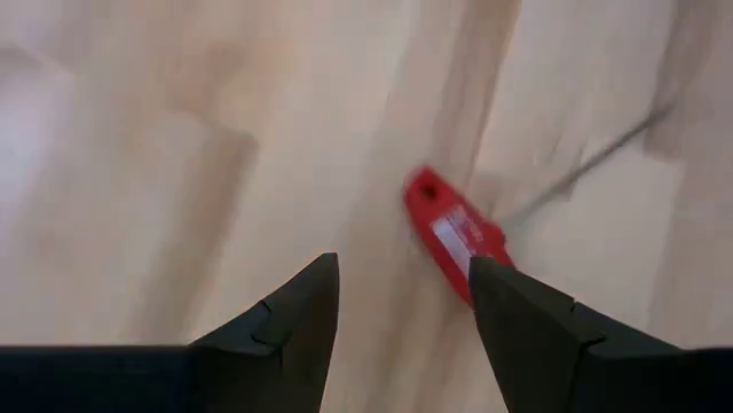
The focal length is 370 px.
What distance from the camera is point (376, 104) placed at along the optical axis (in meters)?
0.156

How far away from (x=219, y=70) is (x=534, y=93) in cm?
13.5

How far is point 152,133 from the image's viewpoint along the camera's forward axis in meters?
0.152

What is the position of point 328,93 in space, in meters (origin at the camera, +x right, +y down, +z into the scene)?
(-0.019, -0.048, 0.156)

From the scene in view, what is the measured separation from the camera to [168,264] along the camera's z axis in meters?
0.147

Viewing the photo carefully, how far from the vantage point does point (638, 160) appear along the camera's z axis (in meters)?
0.156

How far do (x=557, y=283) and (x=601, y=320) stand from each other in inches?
3.57

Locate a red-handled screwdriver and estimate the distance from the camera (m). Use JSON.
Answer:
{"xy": [455, 234], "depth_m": 0.136}

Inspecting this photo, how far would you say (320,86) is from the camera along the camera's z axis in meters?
0.156

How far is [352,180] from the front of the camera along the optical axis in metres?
0.152

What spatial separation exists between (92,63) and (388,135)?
0.426 ft

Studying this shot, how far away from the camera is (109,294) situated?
0.475 ft

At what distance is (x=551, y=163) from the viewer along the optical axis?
6.10 inches

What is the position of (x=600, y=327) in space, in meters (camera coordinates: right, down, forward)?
(0.040, 0.021, 0.063)

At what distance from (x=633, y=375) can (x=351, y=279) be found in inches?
4.30
